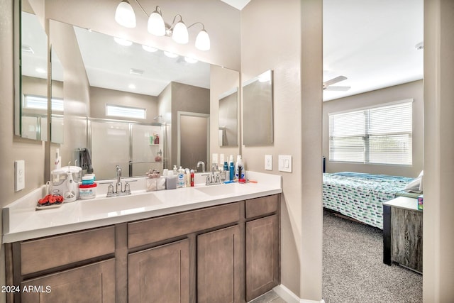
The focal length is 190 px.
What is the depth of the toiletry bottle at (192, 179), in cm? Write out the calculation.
Edges: (192, 169), (192, 186)
Actual size: about 15.6 cm
Apparent size = 186 - 169 = 17 px
Distance from the camera = focal length * actual size / apparent size = 190 * 15.6 / 17 = 174.4 cm
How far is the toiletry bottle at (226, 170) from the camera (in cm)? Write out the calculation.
Edges: (225, 161), (227, 181)
Actual size: about 20.1 cm
Apparent size = sqrt((227 - 225)^2 + (181 - 161)^2) = 20 px
Distance from the camera = focal length * actual size / apparent size = 190 * 20.1 / 20 = 191.0 cm
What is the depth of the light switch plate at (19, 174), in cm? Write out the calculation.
Edges: (19, 160), (20, 190)
Actual size: about 13.7 cm
Apparent size = sqrt((20 - 19)^2 + (190 - 160)^2) = 30 px
Distance from the camera = focal length * actual size / apparent size = 190 * 13.7 / 30 = 86.8 cm
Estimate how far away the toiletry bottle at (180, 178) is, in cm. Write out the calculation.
Edges: (181, 166), (181, 187)
Actual size: about 18.4 cm
Apparent size = 187 - 166 = 21 px
Distance from the camera = focal length * actual size / apparent size = 190 * 18.4 / 21 = 166.5 cm
